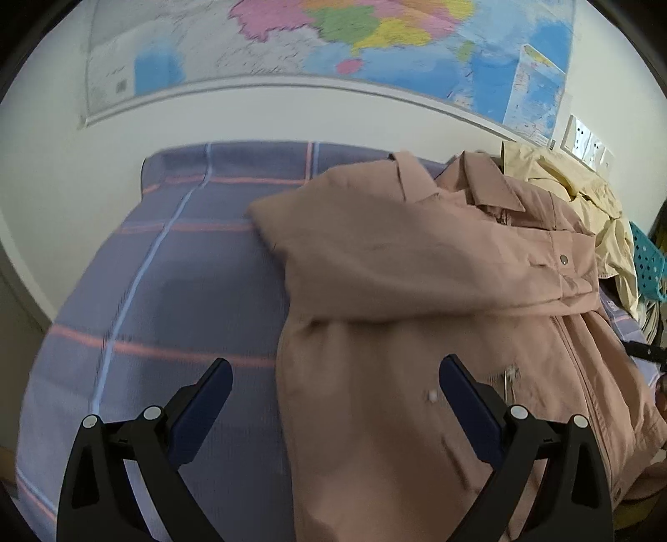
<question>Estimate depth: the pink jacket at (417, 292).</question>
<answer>17.0 cm</answer>
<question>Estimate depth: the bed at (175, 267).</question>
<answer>19.2 cm</answer>
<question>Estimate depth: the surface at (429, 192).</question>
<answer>30.6 cm</answer>
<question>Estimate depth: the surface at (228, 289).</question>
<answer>18.2 cm</answer>
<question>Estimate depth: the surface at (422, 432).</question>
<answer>12.5 cm</answer>
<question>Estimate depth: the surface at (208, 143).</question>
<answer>33.3 cm</answer>
